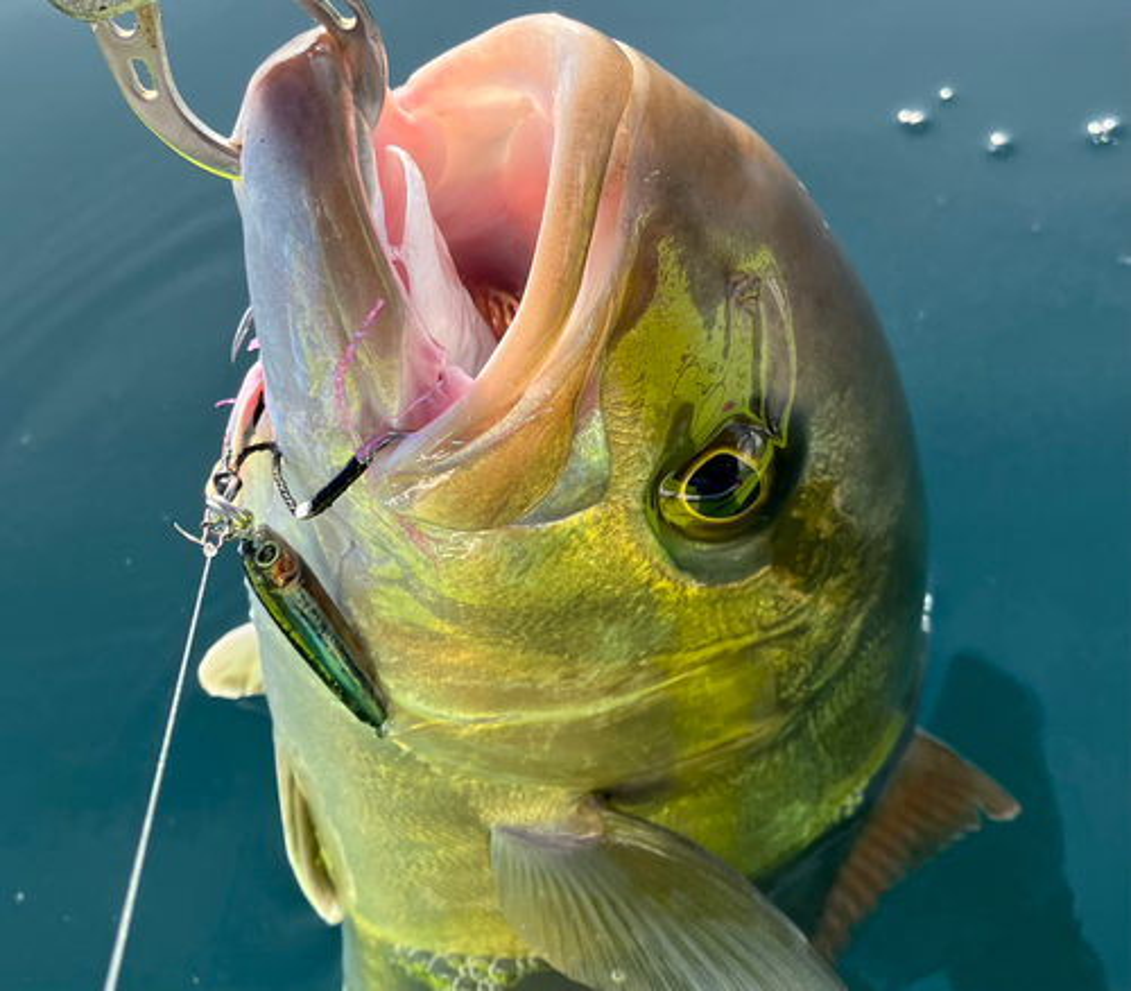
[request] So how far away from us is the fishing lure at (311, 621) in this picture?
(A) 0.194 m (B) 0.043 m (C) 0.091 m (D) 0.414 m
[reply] D
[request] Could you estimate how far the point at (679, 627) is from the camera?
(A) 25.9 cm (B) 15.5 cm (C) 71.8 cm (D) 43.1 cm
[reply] D
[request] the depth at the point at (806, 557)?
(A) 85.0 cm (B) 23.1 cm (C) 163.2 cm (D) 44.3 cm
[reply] D
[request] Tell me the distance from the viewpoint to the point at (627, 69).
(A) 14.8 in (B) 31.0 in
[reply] A
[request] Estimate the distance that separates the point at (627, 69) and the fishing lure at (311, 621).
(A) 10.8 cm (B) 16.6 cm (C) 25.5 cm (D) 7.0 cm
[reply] B
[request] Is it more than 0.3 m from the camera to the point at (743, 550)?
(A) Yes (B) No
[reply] A
